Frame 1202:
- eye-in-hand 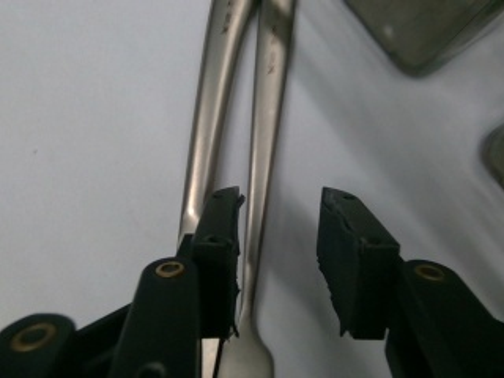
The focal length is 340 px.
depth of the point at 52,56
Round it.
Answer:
Around 14 cm
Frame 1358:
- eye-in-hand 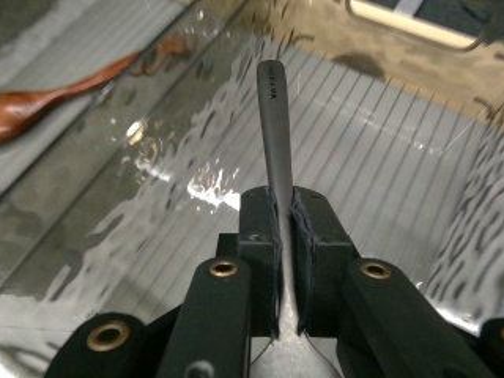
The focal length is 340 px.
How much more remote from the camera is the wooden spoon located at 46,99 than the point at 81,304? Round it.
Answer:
Around 7 cm
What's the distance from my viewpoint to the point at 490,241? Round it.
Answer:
Around 14 cm
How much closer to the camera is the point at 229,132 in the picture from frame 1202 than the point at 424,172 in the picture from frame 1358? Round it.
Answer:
9 cm
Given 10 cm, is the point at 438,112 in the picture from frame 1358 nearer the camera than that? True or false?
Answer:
False
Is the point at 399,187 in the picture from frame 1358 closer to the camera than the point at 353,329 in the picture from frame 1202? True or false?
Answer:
False
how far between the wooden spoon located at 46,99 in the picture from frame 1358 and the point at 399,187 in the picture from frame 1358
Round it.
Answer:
Around 25 cm
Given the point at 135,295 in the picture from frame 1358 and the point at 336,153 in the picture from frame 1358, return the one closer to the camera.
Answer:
The point at 135,295 in the picture from frame 1358
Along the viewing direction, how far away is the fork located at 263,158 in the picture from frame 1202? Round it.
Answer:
Around 12 cm
